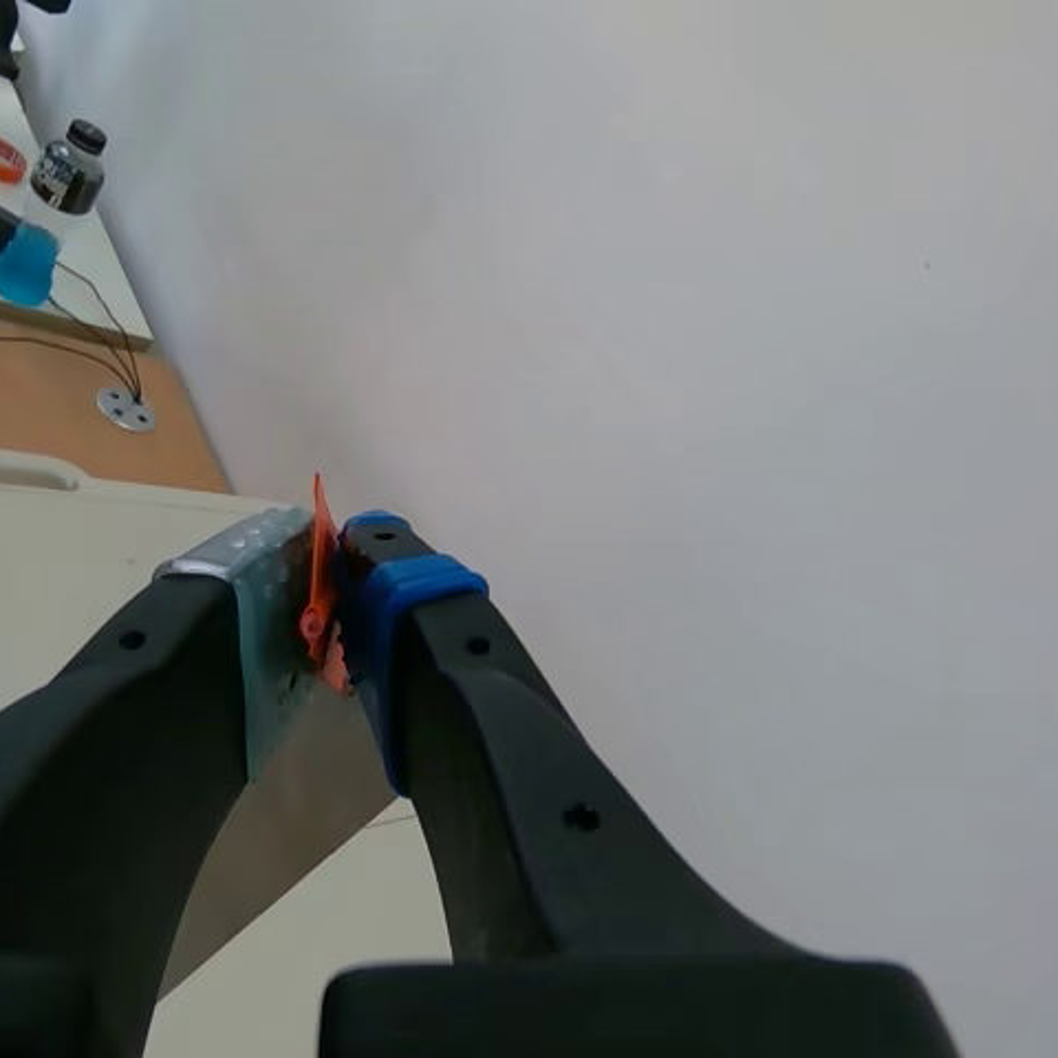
If x were measured rightward from the left edge, which of the bottle @ (65, 181) and the image centre would have the higher x, the object or the centre? Return JSON. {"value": "the centre"}
If this photo were cut into a left photo and a right photo, which one, right or left, would the blue liquid mostly be missing from? Return JSON. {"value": "right"}
